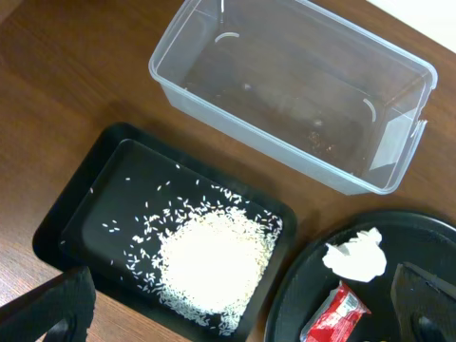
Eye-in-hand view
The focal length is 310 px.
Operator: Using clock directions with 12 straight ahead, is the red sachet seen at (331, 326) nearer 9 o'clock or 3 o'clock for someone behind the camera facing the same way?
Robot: 3 o'clock
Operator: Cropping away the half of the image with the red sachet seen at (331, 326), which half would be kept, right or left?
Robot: left
